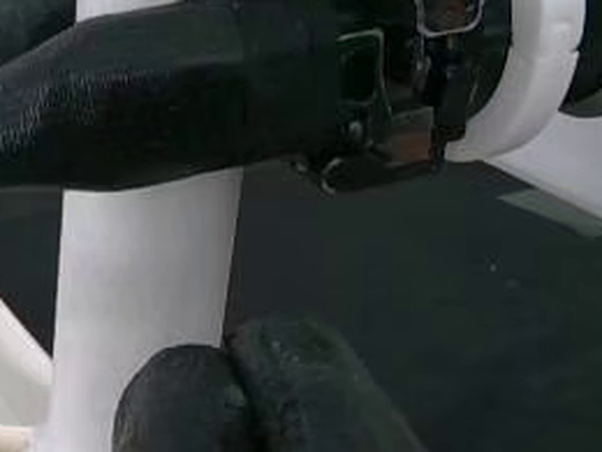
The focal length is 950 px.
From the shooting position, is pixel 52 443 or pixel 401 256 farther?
pixel 401 256

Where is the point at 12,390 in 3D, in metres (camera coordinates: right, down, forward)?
(-0.082, 0.046, 0.258)

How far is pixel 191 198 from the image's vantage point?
16.9 cm

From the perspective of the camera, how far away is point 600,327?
42.3 centimetres

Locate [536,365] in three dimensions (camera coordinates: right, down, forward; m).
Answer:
(0.091, 0.054, 0.382)

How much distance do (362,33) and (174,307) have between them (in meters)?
0.06

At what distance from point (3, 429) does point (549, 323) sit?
0.888ft

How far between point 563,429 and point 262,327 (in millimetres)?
275

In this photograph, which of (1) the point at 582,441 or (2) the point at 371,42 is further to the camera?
(1) the point at 582,441

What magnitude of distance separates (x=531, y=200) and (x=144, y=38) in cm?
43.5

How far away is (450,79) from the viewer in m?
0.17

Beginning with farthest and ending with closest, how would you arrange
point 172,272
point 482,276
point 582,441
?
point 482,276 > point 582,441 > point 172,272

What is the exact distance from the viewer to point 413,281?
0.43 metres

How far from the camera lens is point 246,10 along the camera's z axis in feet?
0.49

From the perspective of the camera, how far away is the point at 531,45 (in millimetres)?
185

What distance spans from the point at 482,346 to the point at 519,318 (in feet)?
0.12

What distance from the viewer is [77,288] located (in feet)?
0.59

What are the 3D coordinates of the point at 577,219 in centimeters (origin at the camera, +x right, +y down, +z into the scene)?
(14.8, -0.4, 53.4)

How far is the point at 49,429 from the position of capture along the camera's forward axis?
191 mm

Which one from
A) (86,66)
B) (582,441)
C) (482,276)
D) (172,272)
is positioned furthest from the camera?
(482,276)

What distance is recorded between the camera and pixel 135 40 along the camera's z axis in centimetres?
13.7

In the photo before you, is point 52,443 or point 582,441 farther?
point 582,441

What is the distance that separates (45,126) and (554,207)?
1.468 feet
